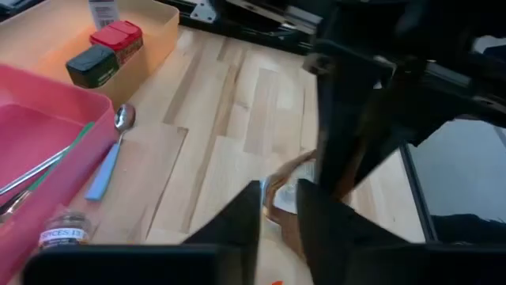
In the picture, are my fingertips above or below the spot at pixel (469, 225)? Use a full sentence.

The fingertips appear above the spot at pixel (469, 225) in the picture.

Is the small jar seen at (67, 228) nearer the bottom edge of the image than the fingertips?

Yes.

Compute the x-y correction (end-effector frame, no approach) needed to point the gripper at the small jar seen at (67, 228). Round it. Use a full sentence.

The sideways and vertical offset from the gripper's axis to the small jar seen at (67, 228) is 19 cm left and 10 cm down.

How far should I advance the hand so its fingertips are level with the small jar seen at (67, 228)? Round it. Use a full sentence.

The along-axis distance from the fingertips to the small jar seen at (67, 228) works out to 10 cm.

